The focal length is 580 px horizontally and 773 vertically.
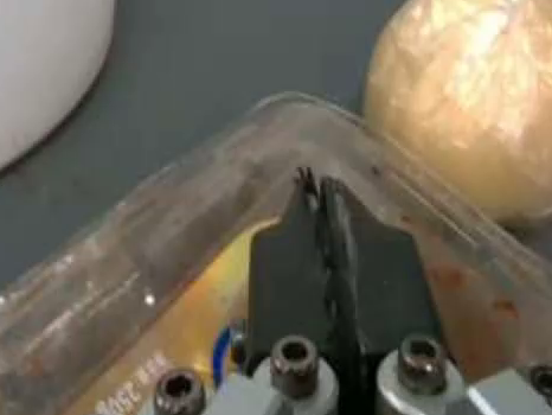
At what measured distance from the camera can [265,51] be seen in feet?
0.88

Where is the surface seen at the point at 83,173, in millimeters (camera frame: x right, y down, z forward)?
(-71, -9, 210)

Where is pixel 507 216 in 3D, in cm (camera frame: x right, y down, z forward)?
(7.5, 0.2, 18.6)

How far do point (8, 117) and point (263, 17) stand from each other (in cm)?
13.2

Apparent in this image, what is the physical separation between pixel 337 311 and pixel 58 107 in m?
0.15

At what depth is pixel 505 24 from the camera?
0.17m

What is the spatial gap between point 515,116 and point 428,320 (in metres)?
0.09

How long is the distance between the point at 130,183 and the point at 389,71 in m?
0.10

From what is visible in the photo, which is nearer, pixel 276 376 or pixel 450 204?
pixel 276 376

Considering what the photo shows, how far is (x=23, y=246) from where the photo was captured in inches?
7.36

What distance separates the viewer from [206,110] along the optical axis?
0.773 feet

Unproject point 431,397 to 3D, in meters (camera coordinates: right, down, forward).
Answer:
(0.025, 0.023, 0.093)

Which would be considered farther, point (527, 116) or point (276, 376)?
point (527, 116)

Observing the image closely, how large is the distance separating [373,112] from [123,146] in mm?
95

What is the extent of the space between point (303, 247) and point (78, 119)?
0.453ft

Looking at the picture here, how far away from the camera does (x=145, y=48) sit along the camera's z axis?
26.2 centimetres

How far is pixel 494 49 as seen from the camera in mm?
174

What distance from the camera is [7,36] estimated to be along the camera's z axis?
0.18 metres

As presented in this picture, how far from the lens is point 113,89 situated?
242 mm

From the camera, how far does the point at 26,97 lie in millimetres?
202
